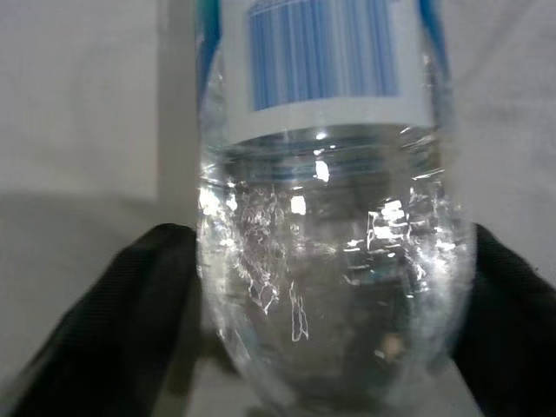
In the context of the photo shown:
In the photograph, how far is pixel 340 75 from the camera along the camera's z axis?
6.5 centimetres

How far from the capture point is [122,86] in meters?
0.10

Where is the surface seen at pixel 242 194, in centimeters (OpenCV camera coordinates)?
(-0.8, -0.3, 7.6)

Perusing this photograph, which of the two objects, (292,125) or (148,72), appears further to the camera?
(148,72)

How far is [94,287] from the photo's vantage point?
65mm

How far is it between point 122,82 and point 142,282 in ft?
0.22

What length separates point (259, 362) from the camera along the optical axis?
0.250 ft

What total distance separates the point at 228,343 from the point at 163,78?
77mm

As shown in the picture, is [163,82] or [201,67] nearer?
[201,67]

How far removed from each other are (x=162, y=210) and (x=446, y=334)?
77mm

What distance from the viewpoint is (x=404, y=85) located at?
0.07 metres

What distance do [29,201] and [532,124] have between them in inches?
5.91

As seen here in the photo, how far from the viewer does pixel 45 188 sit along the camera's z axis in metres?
0.10

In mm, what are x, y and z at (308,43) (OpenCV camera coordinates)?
(5, -31, 66)

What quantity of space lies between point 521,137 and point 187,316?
0.370 ft

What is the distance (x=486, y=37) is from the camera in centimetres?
11.3

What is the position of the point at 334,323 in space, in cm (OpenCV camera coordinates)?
(1.1, 2.4, 7.4)

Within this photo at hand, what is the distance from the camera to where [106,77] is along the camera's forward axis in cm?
10.3

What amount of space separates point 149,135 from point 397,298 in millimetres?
79

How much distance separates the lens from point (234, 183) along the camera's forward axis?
7.6 cm

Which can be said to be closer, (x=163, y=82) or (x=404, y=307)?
(x=404, y=307)
